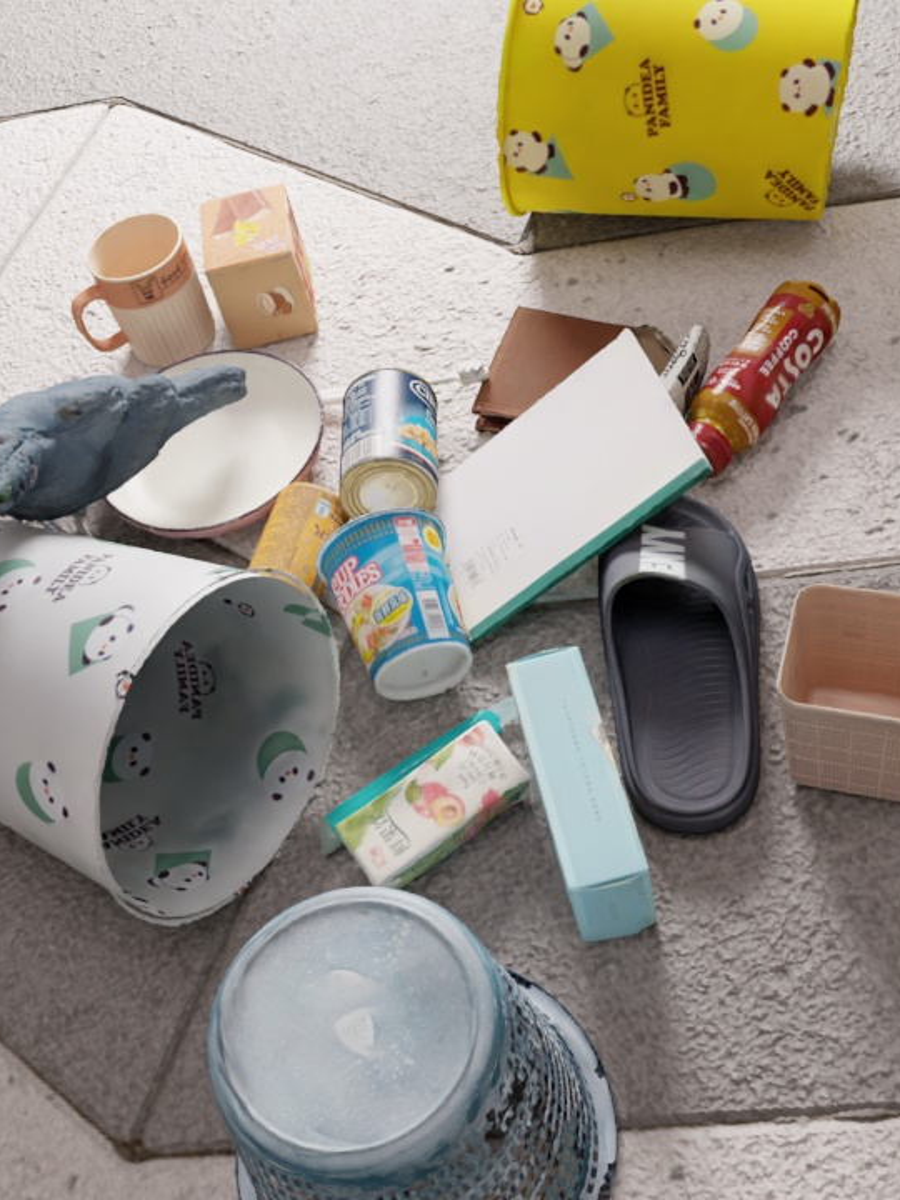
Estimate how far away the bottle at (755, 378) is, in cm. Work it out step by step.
Endpoints: (824, 288), (701, 448)
Real span ~ 15.1 cm
Span in pixels = sqrt((824 - 701)**2 + (448 - 288)**2) = 202 px
Focal length ~ 1530 px
Depth = focal length * real span / span in pixels = 1530 * 15.1 / 202 = 114.4 cm
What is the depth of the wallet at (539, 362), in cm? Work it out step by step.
Endpoints: (481, 432), (615, 323)
Real span ~ 13.7 cm
Span in pixels = sqrt((615 - 481)**2 + (432 - 323)**2) = 173 px
Depth = focal length * real span / span in pixels = 1530 * 13.7 / 173 = 121.2 cm
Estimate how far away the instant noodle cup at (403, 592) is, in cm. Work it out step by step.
Endpoints: (372, 513), (417, 699)
Real span ~ 13.4 cm
Span in pixels = sqrt((417 - 372)**2 + (699 - 513)**2) = 191 px
Depth = focal length * real span / span in pixels = 1530 * 13.4 / 191 = 107.3 cm
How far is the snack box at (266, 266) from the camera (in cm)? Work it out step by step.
Endpoints: (238, 192), (275, 344)
Real span ~ 13.4 cm
Span in pixels = sqrt((275 - 238)**2 + (344 - 192)**2) = 156 px
Depth = focal length * real span / span in pixels = 1530 * 13.4 / 156 = 131.4 cm
